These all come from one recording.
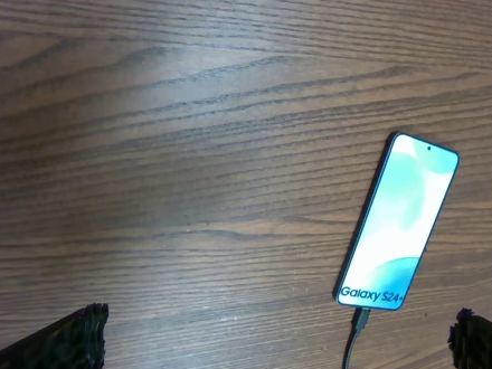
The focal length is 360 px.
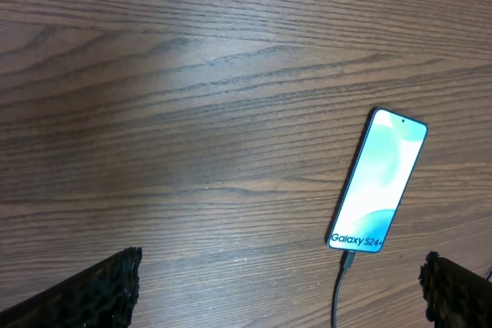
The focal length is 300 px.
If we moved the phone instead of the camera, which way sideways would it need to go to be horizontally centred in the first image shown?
left
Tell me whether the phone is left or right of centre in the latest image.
right
